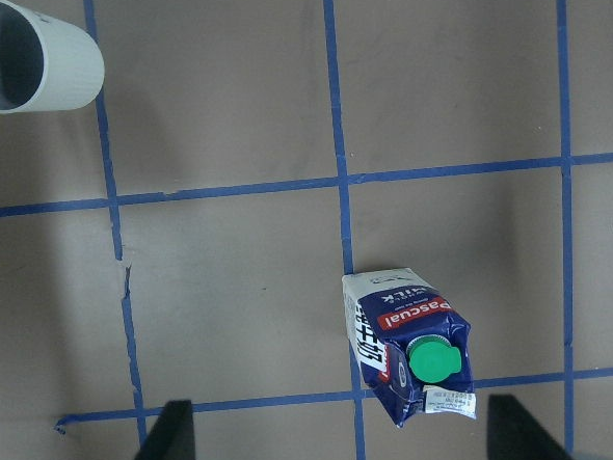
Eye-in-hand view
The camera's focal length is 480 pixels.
<question>Point to the carton, then give the depth in cm.</question>
<answer><408, 343>, 35 centimeters</answer>
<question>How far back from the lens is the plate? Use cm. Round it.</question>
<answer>plate not found</answer>
<question>In this picture, how far from the camera is the surface at <568, 438>? Use cm. Round it.</question>
<answer>55 centimeters</answer>
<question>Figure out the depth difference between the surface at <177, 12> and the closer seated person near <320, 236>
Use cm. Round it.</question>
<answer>not in this picture</answer>
<question>What's the range from the camera to the surface at <384, 373>? Use cm. Round it.</question>
<answer>38 centimeters</answer>
